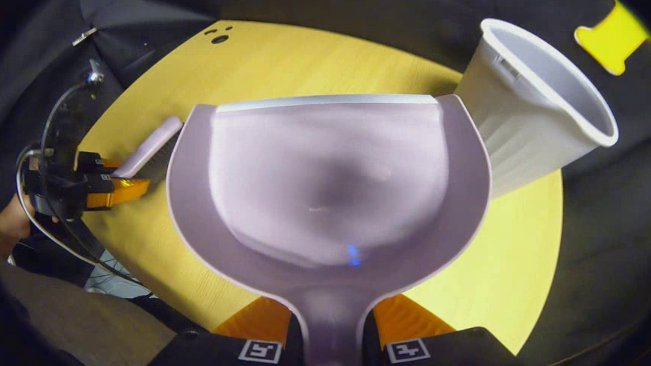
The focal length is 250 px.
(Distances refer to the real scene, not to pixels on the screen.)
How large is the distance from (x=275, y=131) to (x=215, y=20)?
654 mm

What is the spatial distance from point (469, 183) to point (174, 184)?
0.18 m

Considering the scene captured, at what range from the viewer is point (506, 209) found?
11.71 inches

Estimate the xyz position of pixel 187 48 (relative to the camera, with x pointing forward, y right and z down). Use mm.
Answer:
(482, -380, -412)

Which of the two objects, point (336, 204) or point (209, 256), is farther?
point (336, 204)

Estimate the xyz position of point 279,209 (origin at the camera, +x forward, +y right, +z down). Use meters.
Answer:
(0.164, -0.032, 0.021)

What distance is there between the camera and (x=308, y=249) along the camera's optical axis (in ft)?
0.51

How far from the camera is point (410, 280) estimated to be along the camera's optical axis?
0.11m

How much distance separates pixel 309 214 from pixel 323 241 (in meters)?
0.02

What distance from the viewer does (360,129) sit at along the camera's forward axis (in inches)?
6.52

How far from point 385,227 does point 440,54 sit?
0.49 m

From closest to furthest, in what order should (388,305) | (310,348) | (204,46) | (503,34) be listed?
(310,348) < (388,305) < (503,34) < (204,46)

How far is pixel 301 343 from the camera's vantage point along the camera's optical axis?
0.08 m

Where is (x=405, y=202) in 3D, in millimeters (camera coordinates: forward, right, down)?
(158, 55, 15)

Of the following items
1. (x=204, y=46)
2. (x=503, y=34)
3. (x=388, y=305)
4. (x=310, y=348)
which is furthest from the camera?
(x=204, y=46)

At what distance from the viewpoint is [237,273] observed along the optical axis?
0.12 metres

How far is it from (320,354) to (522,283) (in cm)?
35.8

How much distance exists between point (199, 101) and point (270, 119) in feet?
1.02

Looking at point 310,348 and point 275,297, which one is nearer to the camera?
point 310,348

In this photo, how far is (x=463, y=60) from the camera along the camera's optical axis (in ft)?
1.32

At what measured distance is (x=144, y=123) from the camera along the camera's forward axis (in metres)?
0.36

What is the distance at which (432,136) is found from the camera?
0.16 meters

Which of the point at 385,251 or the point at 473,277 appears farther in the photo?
the point at 473,277
